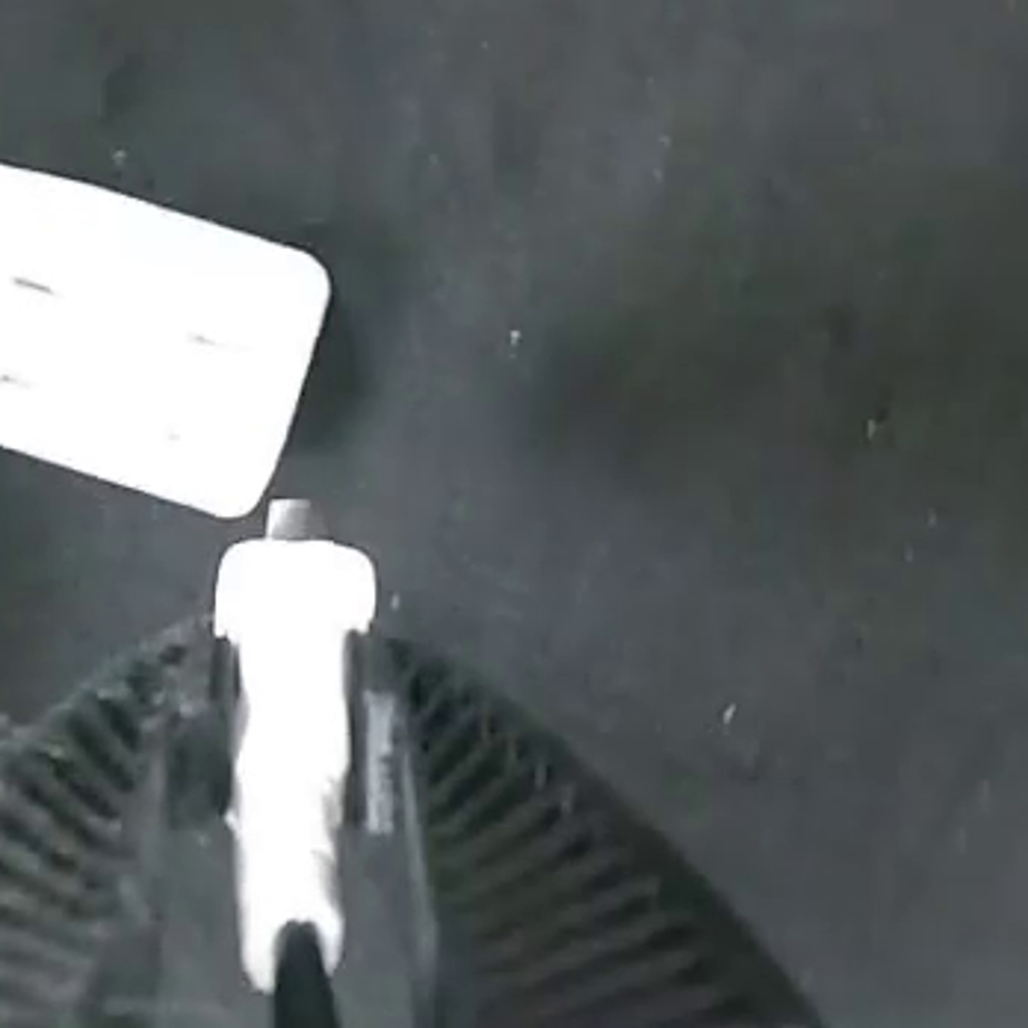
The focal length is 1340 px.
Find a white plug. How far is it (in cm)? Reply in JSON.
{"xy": [122, 341], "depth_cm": 15.1}
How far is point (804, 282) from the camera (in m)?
0.164
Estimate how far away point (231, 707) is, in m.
0.125
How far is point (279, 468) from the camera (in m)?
0.177
